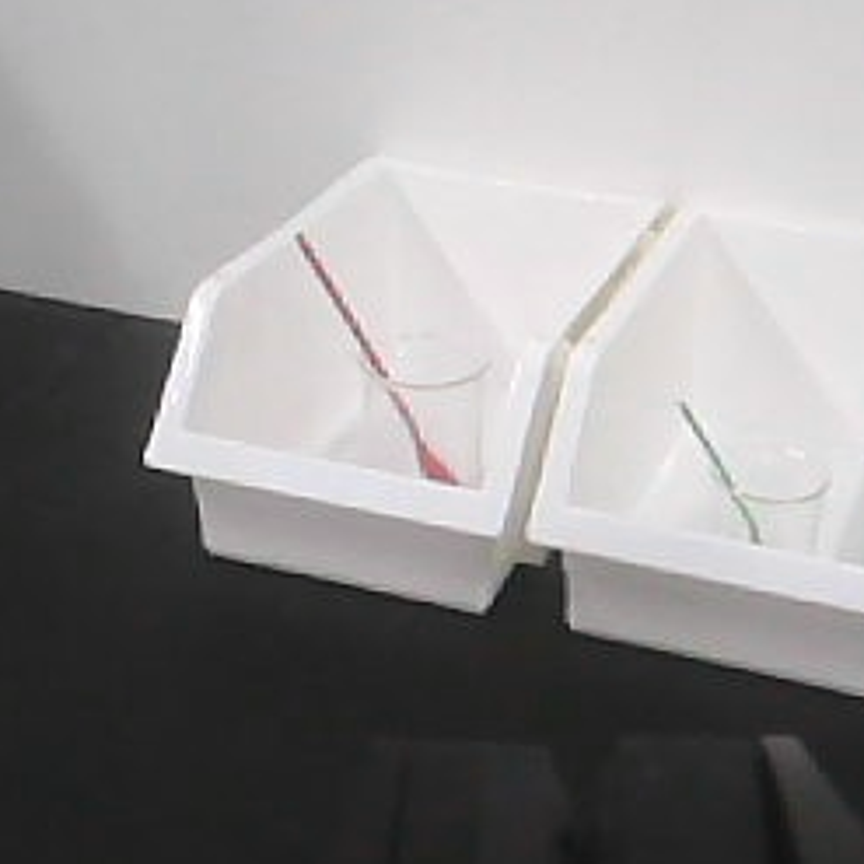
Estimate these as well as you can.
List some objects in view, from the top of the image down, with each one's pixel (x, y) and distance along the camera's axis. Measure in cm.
1. clear glass beaker: [428, 386], 73.8 cm
2. white plastic bin: [281, 435], 74.0 cm

